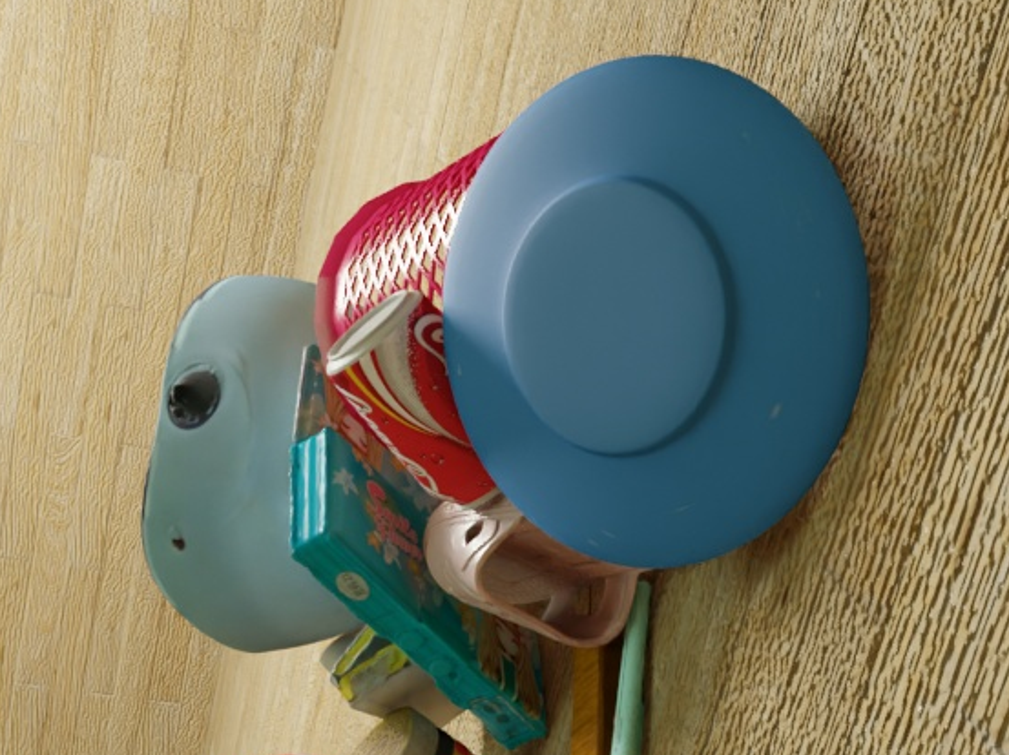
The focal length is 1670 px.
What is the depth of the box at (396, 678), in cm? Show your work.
Endpoints: (346, 633), (440, 726)
Real size: about 8.7 cm
Apparent size = sqrt((440 - 346)^2 + (726 - 633)^2) = 132 px
Distance = focal length * real size / apparent size = 1670 * 8.7 / 132 = 110.1 cm
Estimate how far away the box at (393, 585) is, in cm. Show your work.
Endpoints: (295, 424), (541, 738)
Real size: about 24.4 cm
Apparent size = sqrt((541 - 295)^2 + (738 - 424)^2) = 399 px
Distance = focal length * real size / apparent size = 1670 * 24.4 / 399 = 102.1 cm
